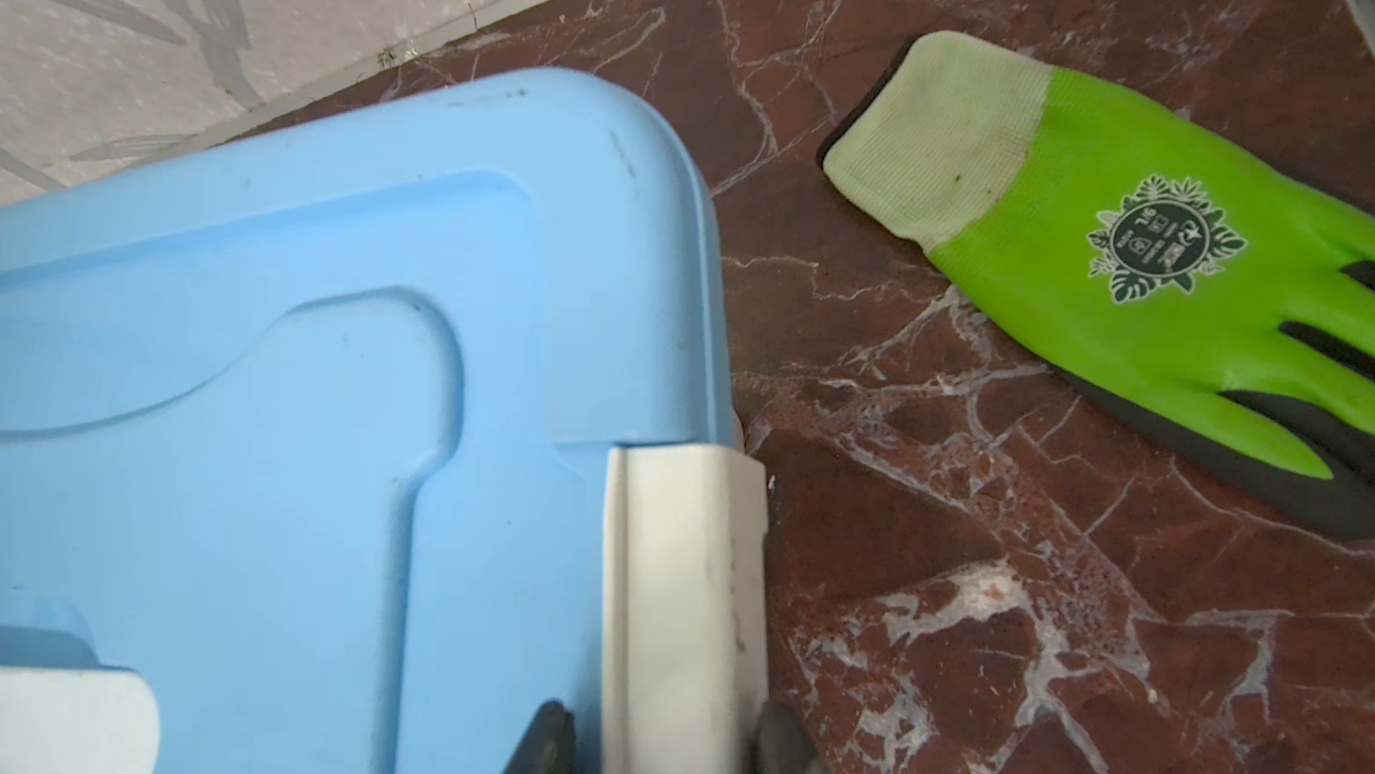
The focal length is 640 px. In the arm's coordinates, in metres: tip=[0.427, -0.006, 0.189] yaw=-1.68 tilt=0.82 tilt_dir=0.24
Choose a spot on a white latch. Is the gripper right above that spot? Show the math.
White latch: pixel (680, 580)
Spot straight below the gripper: (648, 731)
Offset right in the image ≈ 0.007 m
Offset up in the image ≈ 0.020 m
Image right, in the arm's axes = (cos(yaw), sin(yaw)) = (cos(-1.68), sin(-1.68)) = (-0.109, -0.994)
Image up, in the arm's axes = (-sin(yaw), cos(yaw)) = (0.994, -0.109)
Move = offset right * image right + offset up * image up = 0.007 * (-0.109, -0.994) + 0.020 * (0.994, -0.109) = (0.019, -0.009) m
New position = tip + move = (0.427, -0.006) + (0.019, -0.009) = (0.446, -0.015) m
Length of the move = sqrt(0.019^2 + (-0.009)^2) = 0.021 m
Lined up (within 0.02 m)? 0.021 >= 0.02, so no
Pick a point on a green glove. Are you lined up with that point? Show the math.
Green glove: pixel (1151, 263)
Spot straight below the gripper: (648, 731)
Offset right in the image ≈ 0.134 m
Offset up in the image ≈ 0.117 m
Image right, in the arm's axes = (cos(yaw), sin(yaw)) = (cos(-1.68), sin(-1.68)) = (-0.109, -0.994)
Image up, in the arm's axes = (-sin(yaw), cos(yaw)) = (0.994, -0.109)
Move = offset right * image right + offset up * image up = 0.134 * (-0.109, -0.994) + 0.117 * (0.994, -0.109) = (0.102, -0.146) m
New position = tip + move = (0.427, -0.006) + (0.102, -0.146) = (0.529, -0.152) m
Length of the move = sqrt(0.102^2 + (-0.146)^2) = 0.178 m
Lined up (within 0.02 m)? 0.178 >= 0.02, so no
